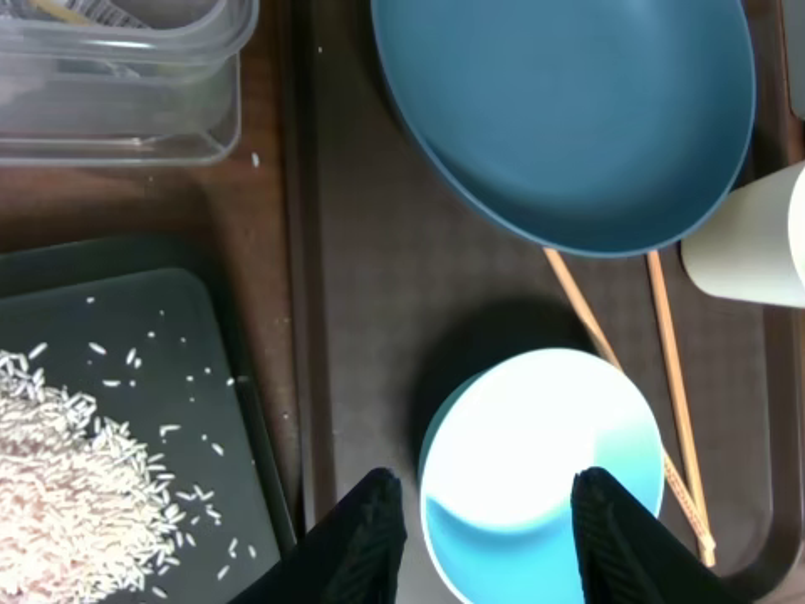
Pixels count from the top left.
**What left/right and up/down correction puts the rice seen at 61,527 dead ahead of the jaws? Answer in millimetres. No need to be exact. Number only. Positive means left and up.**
+158, -92

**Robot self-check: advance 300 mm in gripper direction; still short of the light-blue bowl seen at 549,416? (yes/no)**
No.

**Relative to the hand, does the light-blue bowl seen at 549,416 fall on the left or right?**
right

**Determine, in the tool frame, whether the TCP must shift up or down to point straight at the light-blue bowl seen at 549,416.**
down

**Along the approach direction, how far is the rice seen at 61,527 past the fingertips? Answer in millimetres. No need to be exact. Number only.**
73

